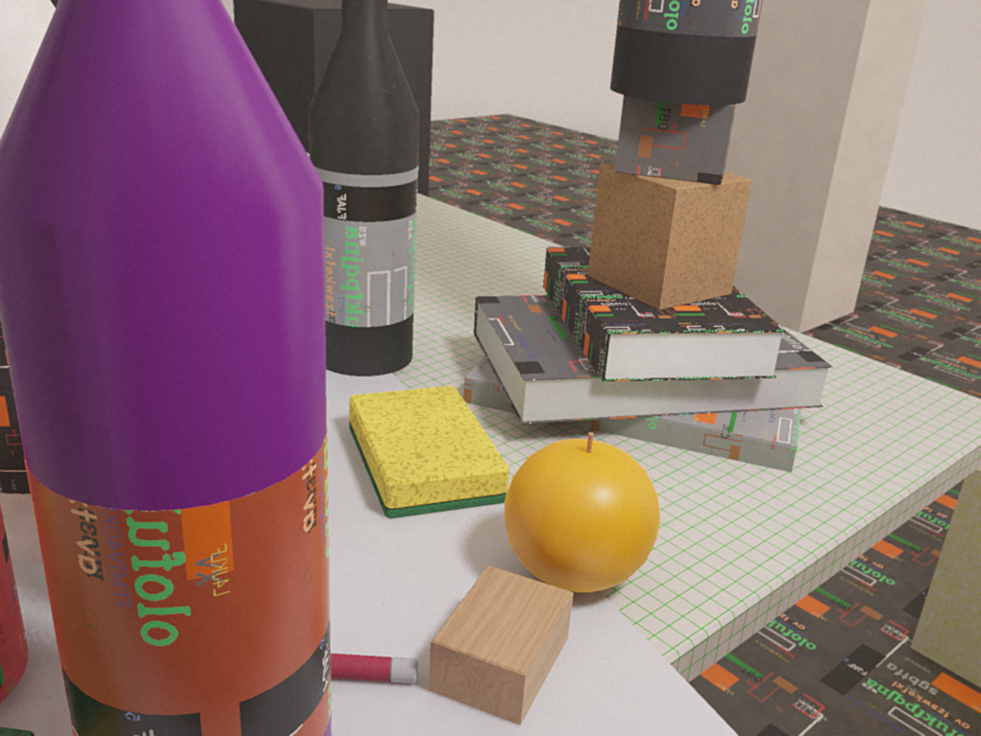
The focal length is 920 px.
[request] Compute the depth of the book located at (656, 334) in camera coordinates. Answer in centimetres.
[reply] 58.2 cm.
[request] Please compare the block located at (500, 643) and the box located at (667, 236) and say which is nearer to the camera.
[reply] The block.
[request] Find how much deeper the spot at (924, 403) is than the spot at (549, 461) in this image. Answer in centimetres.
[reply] 25.3 cm.
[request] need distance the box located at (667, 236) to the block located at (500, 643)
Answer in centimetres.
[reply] 30.6 cm.
